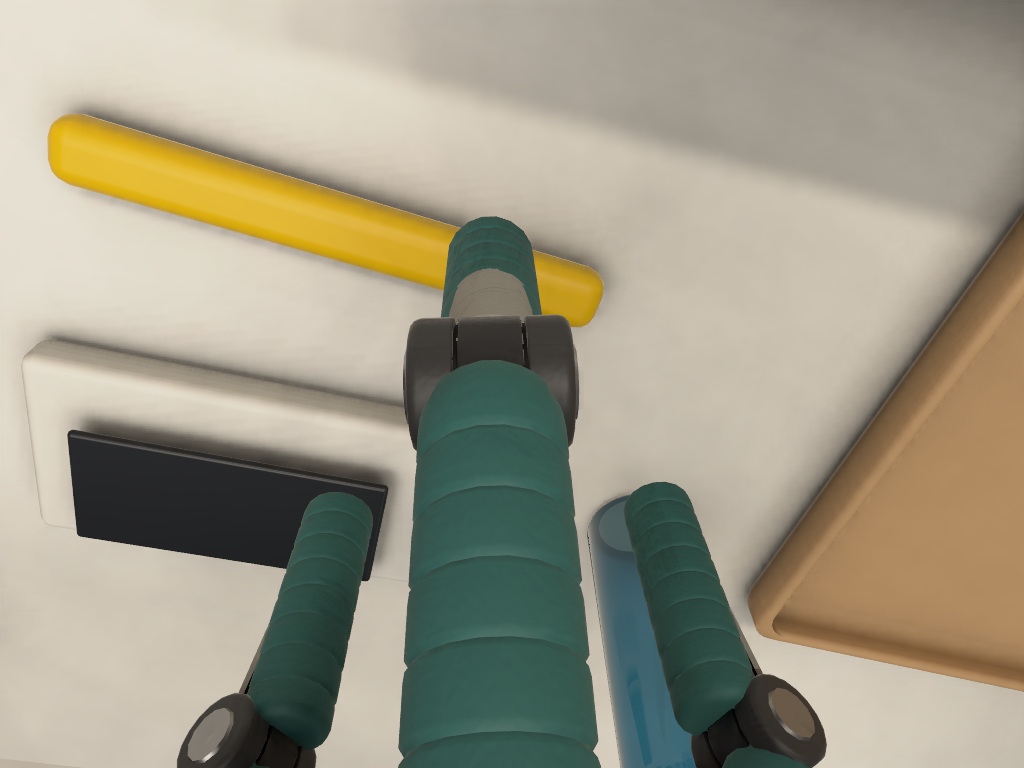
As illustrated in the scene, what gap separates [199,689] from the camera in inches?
12.62

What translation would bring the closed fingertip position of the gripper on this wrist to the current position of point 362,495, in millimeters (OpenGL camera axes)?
(-44, -20, -97)

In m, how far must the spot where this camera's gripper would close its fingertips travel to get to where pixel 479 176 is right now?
0.099

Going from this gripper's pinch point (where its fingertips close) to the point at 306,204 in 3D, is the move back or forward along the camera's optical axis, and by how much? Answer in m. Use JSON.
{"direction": "forward", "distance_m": 0.057}

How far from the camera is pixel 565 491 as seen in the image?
0.060 metres

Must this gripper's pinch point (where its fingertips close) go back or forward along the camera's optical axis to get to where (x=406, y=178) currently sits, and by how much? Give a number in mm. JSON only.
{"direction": "forward", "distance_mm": 67}

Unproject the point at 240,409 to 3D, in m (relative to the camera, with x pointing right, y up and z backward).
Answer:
(-0.083, -0.008, -0.221)

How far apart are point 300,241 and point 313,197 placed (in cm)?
1.2

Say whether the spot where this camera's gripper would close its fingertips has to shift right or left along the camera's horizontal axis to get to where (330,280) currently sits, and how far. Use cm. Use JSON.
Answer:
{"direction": "left", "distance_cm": 5.1}

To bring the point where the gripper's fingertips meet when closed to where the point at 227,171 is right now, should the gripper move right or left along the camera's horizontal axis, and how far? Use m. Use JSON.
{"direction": "left", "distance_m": 0.070}

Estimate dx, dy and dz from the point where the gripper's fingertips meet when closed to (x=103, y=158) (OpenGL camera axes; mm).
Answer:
(-99, 72, -49)

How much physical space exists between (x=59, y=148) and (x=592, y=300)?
14.1cm

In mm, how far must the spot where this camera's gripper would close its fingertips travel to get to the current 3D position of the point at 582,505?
139

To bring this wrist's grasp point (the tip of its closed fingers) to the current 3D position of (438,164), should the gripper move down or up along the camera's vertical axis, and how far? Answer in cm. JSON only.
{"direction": "up", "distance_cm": 7.5}

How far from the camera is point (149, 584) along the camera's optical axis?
0.284 meters

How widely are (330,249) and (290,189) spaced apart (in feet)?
0.059

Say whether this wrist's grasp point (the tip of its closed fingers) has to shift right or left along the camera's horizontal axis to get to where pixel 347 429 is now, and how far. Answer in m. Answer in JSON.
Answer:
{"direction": "left", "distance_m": 0.049}

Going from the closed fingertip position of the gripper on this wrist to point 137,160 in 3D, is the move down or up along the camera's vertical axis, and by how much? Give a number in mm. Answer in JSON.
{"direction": "up", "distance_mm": 71}

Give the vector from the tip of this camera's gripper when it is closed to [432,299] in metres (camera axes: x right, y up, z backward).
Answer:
(-0.021, 0.041, -0.087)

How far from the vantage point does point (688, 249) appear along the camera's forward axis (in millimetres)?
211
